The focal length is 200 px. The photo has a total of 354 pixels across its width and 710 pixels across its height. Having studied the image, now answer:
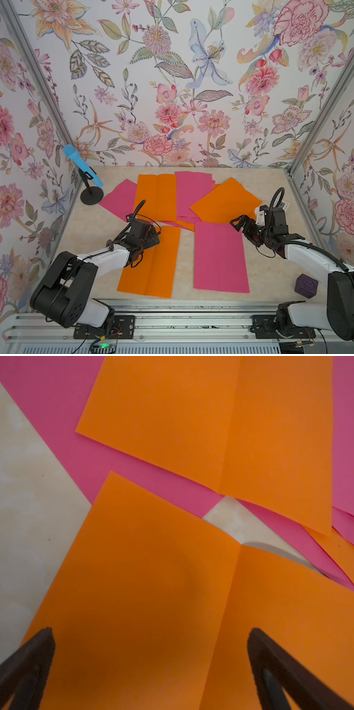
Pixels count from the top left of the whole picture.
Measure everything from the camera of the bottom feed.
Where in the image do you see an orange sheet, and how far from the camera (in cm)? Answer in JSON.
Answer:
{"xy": [146, 571], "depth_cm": 11.4}

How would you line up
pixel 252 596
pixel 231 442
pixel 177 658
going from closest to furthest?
1. pixel 177 658
2. pixel 252 596
3. pixel 231 442

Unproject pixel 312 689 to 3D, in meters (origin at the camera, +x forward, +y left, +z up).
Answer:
(0.068, -0.041, -0.045)

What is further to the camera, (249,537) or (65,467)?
(249,537)

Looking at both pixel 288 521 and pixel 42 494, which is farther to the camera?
pixel 288 521

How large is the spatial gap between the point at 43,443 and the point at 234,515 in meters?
0.133

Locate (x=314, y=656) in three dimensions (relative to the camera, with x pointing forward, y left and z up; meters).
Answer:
(0.140, -0.086, -0.073)

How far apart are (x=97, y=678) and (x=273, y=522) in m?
0.152

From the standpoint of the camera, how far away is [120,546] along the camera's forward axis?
0.363 feet

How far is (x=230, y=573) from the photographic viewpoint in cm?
13.6

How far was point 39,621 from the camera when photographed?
0.300 feet

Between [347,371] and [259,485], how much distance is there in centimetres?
19.1

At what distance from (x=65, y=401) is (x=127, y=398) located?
0.040 meters

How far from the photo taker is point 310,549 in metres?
0.174

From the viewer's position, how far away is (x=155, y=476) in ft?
0.430

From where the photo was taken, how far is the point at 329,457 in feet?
0.647

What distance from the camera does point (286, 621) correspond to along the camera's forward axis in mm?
138

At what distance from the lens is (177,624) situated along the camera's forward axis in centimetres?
11.6
